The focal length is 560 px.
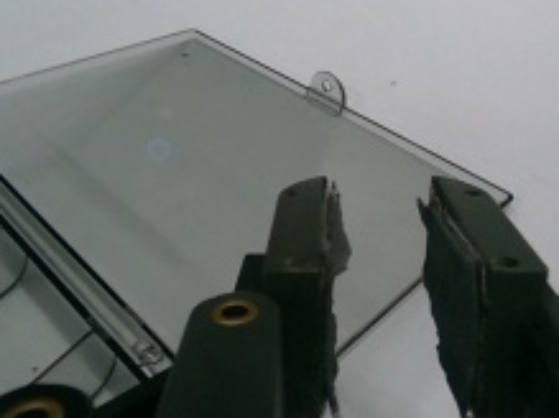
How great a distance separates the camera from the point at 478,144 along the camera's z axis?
8.28 inches

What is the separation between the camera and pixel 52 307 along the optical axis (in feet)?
0.66

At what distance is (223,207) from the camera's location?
0.22 metres

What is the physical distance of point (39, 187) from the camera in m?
0.24

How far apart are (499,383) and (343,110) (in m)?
0.17

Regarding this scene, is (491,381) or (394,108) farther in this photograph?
(394,108)

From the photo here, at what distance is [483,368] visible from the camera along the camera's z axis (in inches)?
2.93

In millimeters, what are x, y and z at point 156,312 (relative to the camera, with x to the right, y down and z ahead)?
(-41, 35, 193)

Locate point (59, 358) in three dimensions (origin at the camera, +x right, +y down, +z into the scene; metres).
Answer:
(-0.070, 0.048, 0.189)

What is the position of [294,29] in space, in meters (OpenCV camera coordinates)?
(0.008, -0.091, 0.278)

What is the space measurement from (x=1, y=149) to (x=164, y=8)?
0.378 ft

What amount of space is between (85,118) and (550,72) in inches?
8.24

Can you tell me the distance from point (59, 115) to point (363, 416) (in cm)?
19.7

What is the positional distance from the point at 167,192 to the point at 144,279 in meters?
0.04

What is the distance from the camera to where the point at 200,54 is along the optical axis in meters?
0.28

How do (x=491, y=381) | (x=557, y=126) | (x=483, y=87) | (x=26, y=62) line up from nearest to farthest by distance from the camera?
(x=491, y=381), (x=557, y=126), (x=483, y=87), (x=26, y=62)

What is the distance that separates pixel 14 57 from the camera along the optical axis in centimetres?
30.8

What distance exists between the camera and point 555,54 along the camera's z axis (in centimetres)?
23.2

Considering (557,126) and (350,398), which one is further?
(557,126)

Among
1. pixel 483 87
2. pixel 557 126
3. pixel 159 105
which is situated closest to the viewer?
pixel 557 126

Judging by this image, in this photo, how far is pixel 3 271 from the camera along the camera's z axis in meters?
0.21

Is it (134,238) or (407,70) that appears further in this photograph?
(407,70)

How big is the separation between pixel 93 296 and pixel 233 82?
0.14 meters
